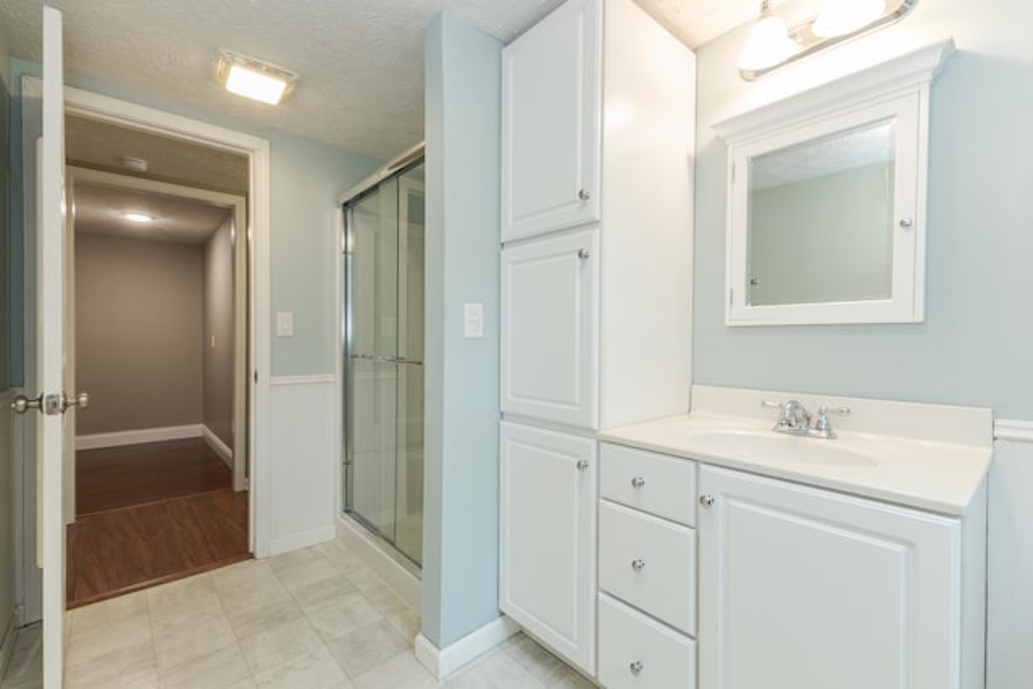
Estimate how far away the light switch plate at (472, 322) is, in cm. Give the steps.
Edge pixels: (473, 302), (474, 338)
Physical size ~ 12.5 cm
Size in the image = sqrt((474 - 473)**2 + (338 - 302)**2) = 36 px
Focal length ~ 460 px
Depth = focal length * physical size / size in the image = 460 * 12.5 / 36 = 159.7 cm
